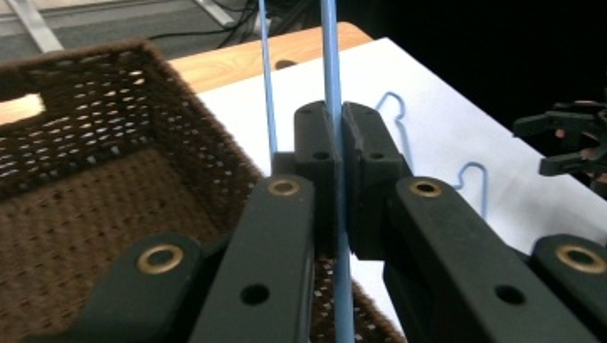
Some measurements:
The range from the camera to the spot at pixel column 14, row 170 is 32 cm.
Of the spot at pixel column 180, row 36 and the spot at pixel column 498, row 131, the camera is closer to the spot at pixel column 498, row 131.
Measured point to point, the spot at pixel column 180, row 36 and the spot at pixel column 601, row 214 are 170 cm apart.
